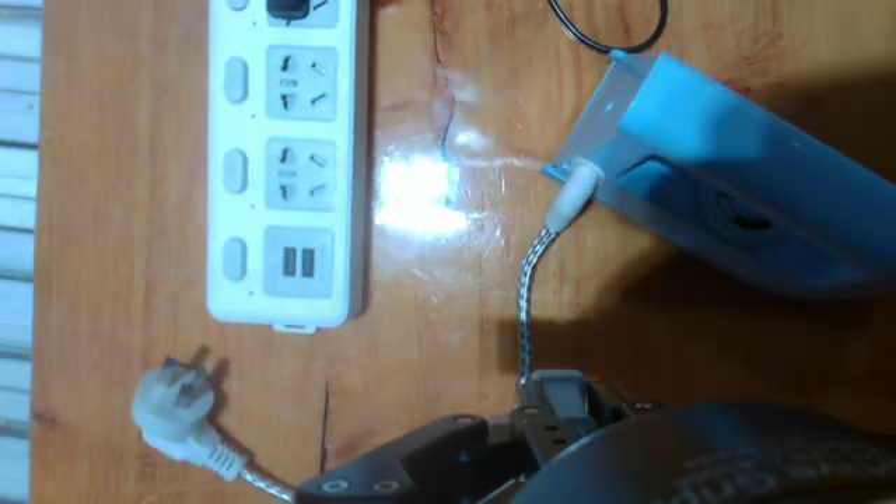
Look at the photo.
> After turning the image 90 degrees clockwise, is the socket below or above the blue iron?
above
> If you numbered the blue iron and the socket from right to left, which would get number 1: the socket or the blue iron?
the blue iron
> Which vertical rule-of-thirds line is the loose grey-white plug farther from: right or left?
right
